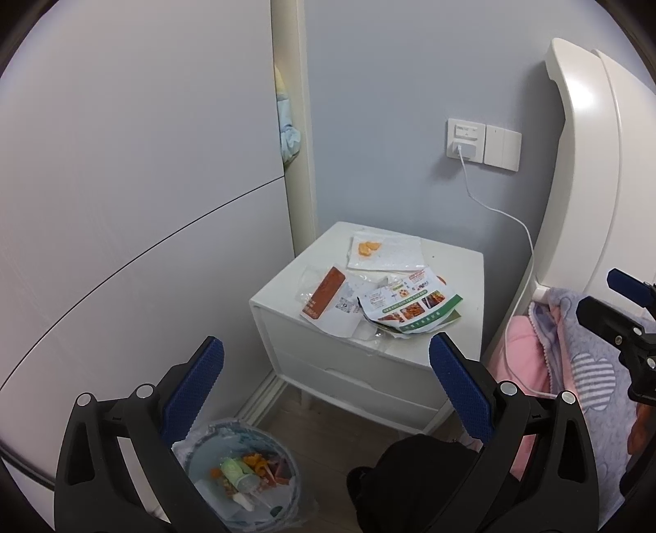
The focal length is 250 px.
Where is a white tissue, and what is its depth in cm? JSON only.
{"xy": [390, 252], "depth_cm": 47.6}
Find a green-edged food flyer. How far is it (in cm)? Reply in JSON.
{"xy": [410, 306], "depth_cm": 37.4}
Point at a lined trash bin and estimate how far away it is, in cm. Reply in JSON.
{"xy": [241, 470], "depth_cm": 36.8}
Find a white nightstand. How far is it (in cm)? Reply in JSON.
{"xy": [454, 267], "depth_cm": 46.5}
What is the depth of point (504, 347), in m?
0.35
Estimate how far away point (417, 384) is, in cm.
32.8
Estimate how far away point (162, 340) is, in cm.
38.2
